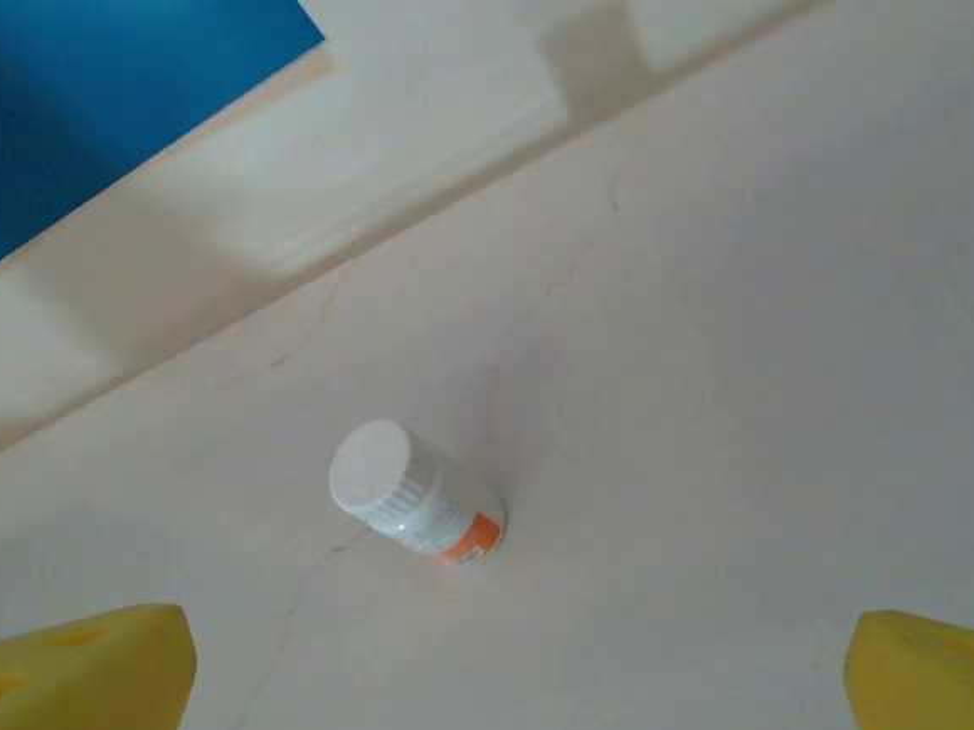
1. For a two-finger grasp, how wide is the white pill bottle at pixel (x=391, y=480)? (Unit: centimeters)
approximately 4.0 centimeters
